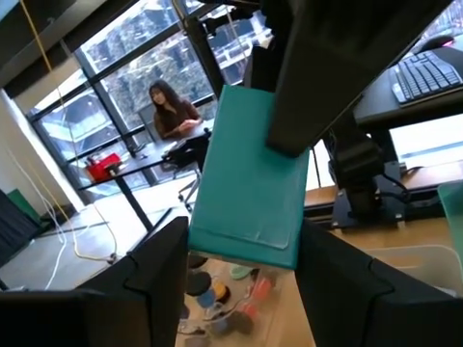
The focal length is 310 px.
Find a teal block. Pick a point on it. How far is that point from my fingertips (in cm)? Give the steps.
Where the fingertips would meet: pixel (238, 231), depth ≈ 11.0 cm
Teal block: pixel (248, 208), depth ≈ 9.9 cm
Ahead = object depth - fingertip depth = 9.9 - 11.0 = -1.1 cm
Right of the fingertips ≈ 0.2 cm
Down from the fingertips ≈ -0.9 cm
Straight-line distance = √(ahead² + right² + down²) = √((-1.1)² + 0.2² + (-0.9)²) = 1.4 cm
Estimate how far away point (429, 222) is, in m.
0.52
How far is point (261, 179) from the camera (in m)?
0.10
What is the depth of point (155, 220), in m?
3.43
